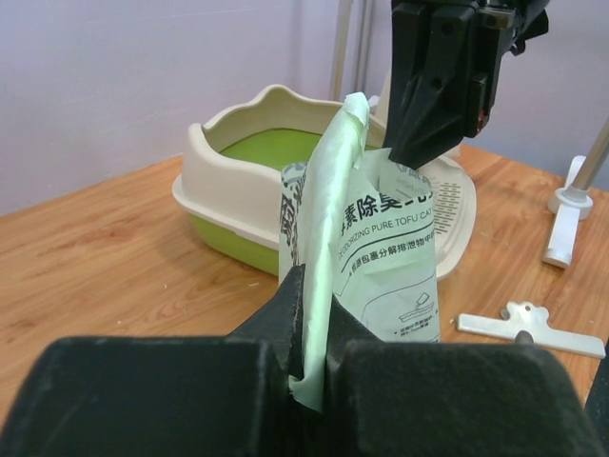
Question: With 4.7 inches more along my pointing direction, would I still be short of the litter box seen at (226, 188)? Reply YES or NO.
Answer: YES

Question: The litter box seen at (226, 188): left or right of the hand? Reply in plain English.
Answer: To bring the tool in line with the litter box seen at (226, 188), nudge it left.

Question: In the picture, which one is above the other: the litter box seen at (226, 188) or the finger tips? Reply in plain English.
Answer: The litter box seen at (226, 188) appears above the finger tips in the picture.

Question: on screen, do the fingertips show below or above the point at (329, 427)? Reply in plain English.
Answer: The fingertips appear above the point at (329, 427) in the picture.

